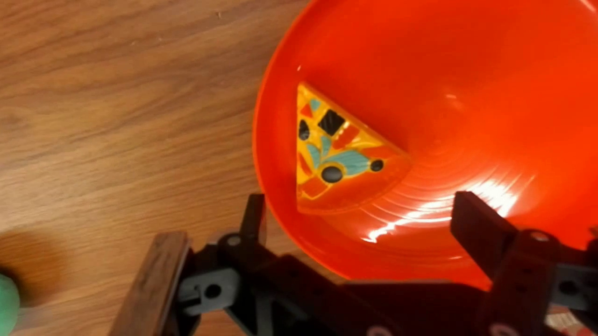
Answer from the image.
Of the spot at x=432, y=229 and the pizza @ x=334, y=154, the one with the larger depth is the spot at x=432, y=229.
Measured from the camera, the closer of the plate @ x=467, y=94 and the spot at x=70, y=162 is the plate @ x=467, y=94.
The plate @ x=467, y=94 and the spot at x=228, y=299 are 0.151 metres apart.
